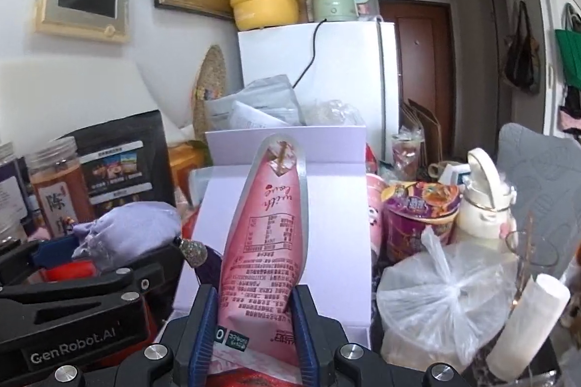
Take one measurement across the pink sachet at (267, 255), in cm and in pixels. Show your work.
Actual span: about 3.5 cm
Edge pixels: (225, 251), (305, 260)
Apparent span = sqrt((305 - 225)^2 + (260 - 251)^2) = 81 px
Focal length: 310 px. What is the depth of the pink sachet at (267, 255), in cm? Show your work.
Distance from the camera = focal length * actual span / apparent span = 310 * 3.5 / 81 = 13.4 cm
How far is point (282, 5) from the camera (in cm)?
79.6
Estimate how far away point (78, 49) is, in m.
0.442
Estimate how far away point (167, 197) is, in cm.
38.0
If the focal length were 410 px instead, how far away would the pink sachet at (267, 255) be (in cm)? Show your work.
Distance from the camera = focal length * actual span / apparent span = 410 * 3.5 / 81 = 17.7 cm
